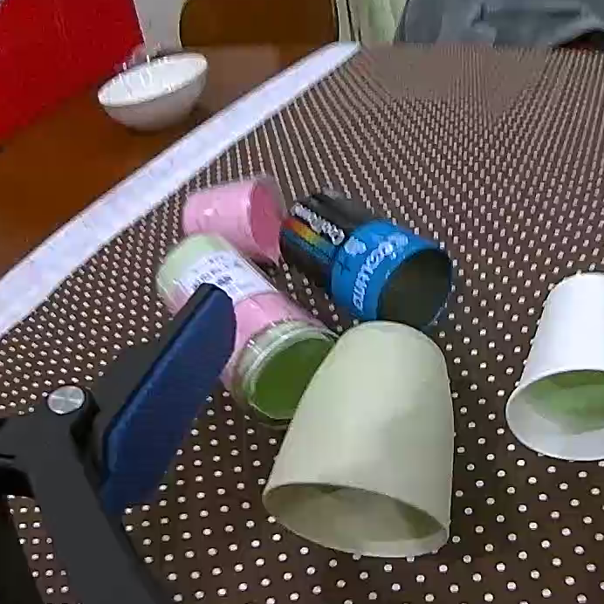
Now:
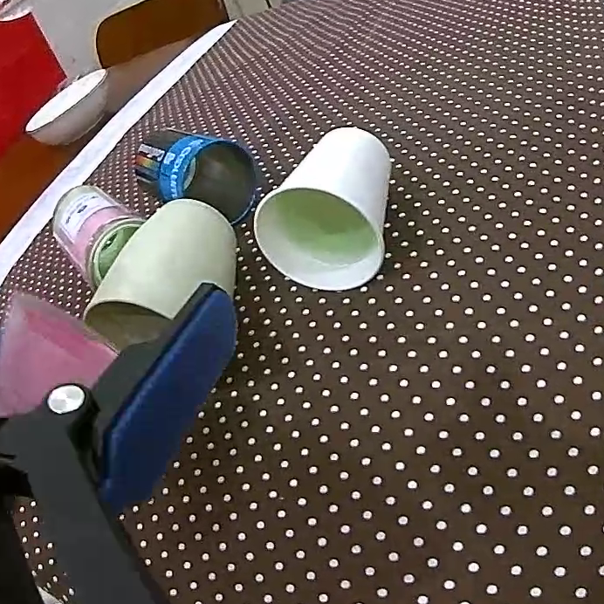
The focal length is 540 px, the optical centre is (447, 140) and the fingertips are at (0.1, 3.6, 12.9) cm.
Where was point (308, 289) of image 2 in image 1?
[532, 452]
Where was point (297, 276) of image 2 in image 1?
[528, 439]
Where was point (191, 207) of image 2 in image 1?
[412, 340]
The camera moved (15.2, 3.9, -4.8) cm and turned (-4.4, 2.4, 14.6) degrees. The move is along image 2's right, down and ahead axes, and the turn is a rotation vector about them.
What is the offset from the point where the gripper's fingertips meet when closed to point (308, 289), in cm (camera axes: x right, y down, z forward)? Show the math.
Match in image 1: (532, 452)
Lens distortion: too large to triangulate
Depth ≈ 30.2 cm
Right of the camera ≈ -8.2 cm
Down from the camera ≈ 8.8 cm
Offset = (right, down, depth) − fingertips = (-8.2, 8.8, 30.2) − (0.1, 3.6, 12.9) = (-8.3, 5.2, 17.3) cm
Between the fingers? no
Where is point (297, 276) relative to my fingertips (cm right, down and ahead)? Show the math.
Match in image 1: (528, 439)
Lens distortion: too large to triangulate
Depth ≈ 29.8 cm
Right of the camera ≈ -8.7 cm
Down from the camera ≈ 7.9 cm
Offset = (right, down, depth) − fingertips = (-8.7, 7.9, 29.8) − (0.1, 3.6, 12.9) = (-8.8, 4.3, 16.9) cm
Between the fingers? no
